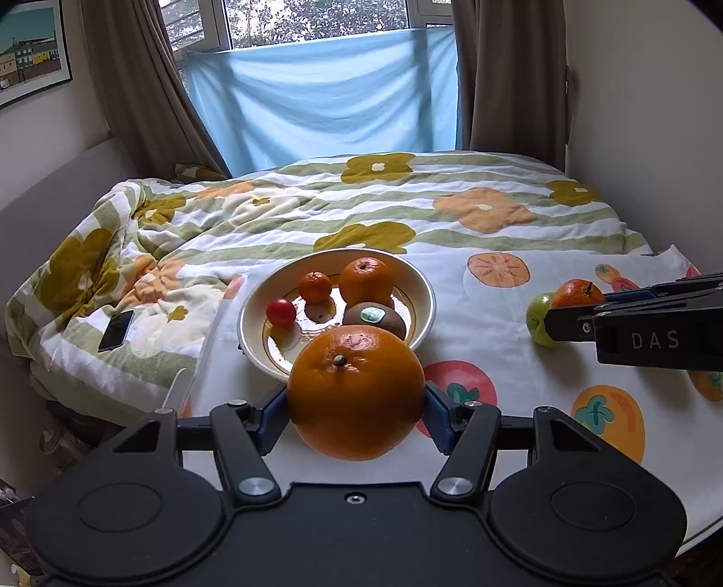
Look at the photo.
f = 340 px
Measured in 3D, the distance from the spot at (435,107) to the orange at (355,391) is 65.2 inches.
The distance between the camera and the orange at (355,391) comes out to 4.6 inches.
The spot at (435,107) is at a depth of 53.9 inches.
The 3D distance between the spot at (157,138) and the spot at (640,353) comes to 74.6 inches.
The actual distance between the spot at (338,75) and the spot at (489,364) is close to 59.6 inches.
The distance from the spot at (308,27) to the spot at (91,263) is 52.6 inches.
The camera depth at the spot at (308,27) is 43.7 inches.
